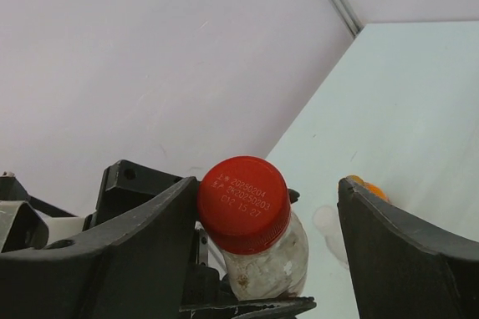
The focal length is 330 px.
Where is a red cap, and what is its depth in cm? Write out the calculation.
Location: (242, 198)
Edges: (234, 157), (252, 253)
Size in the image = √((252 − 234)² + (253 − 157)²) = 98 px
True size ≈ 4.2 cm
Depth = focal length × true size ÷ size in the image = 330 × 4.2 ÷ 98 = 14.1 cm
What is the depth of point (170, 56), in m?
0.723
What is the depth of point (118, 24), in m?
0.653
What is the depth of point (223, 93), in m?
0.814
